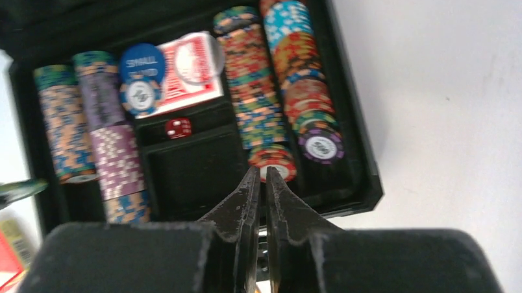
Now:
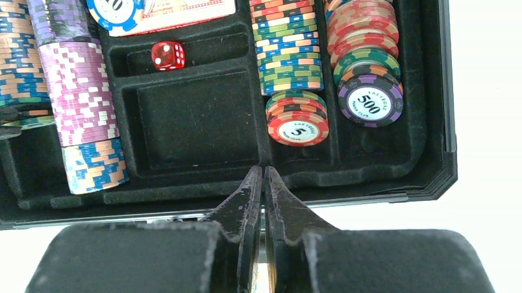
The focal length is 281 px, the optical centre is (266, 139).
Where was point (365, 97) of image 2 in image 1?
[317, 143]
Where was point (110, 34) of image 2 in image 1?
[138, 117]
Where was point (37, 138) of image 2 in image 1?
[88, 195]
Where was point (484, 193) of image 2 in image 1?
[424, 205]
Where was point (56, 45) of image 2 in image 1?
[103, 129]
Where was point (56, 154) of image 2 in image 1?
[102, 206]
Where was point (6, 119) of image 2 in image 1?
[68, 183]
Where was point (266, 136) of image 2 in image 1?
hidden
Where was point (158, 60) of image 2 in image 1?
[172, 131]
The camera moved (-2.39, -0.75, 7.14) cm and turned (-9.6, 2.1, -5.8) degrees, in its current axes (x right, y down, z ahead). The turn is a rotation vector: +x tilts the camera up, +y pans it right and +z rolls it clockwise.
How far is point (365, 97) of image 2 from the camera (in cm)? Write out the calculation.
Match in image 1: (317, 143)
Lens distortion: small
With the camera's turn undone = (317, 143) rotated by (9.6, -2.1, 5.8) degrees = (309, 100)
Shift in x = 309 − 365 = -56 px
Pixels from centre = 309 − 266 = 43 px
Depth = (focal length × move right − pixels from centre × move ahead) ÷ shift = (281 × (-2.39) − 43 × 7.14) ÷ (-56) = (-671.59 − 307.02) ÷ (-56) = -978.61 ÷ (-56) = 17.5 cm
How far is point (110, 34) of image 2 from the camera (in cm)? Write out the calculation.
Match in image 1: (138, 117)
Lens distortion: small
With the camera's turn undone = (138, 117) rotated by (9.6, -2.1, 5.8) degrees = (126, 54)
Shift in y = 54 − 34 = 20 px
Pixels from centre = 54 − 139 = -85 px
Depth = (focal length × move down − pixels from centre × move ahead) ÷ shift = (281 × (-0.75) − (-85) × 7.14) ÷ 20 = (-210.75 − (-606.9)) ÷ 20 = 396.15 ÷ 20 = 19.8 cm
